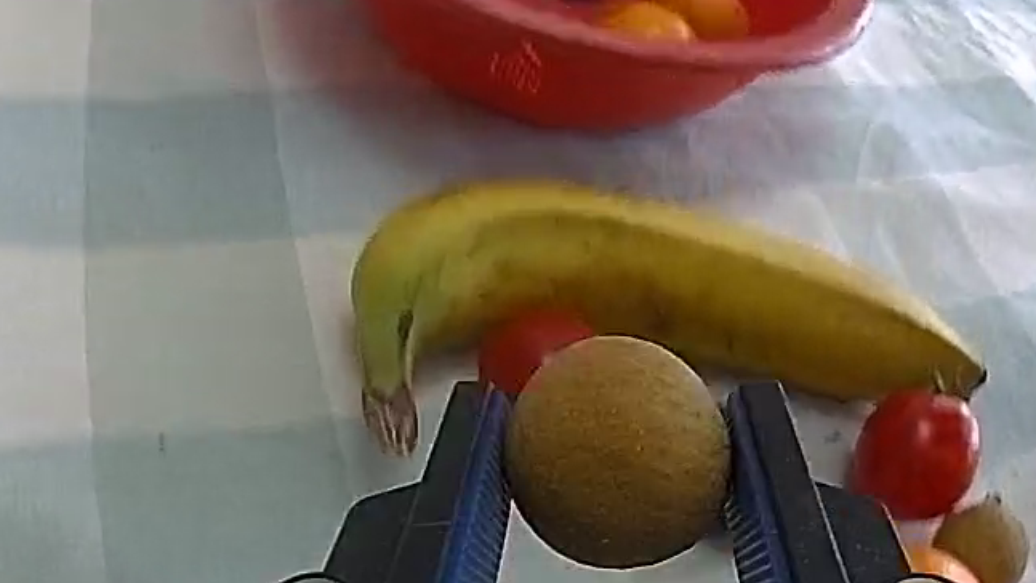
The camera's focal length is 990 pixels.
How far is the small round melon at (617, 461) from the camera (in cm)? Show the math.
Actual size ≈ 3.0 cm
Endpoints: (617, 338), (617, 569)
Apparent size = 569 - 338 = 231 px
Distance = focal length · actual size / apparent size = 990 · 3.0 / 231 = 12.9 cm
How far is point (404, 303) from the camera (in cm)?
21.1
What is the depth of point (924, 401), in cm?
23.3
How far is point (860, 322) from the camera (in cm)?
25.1
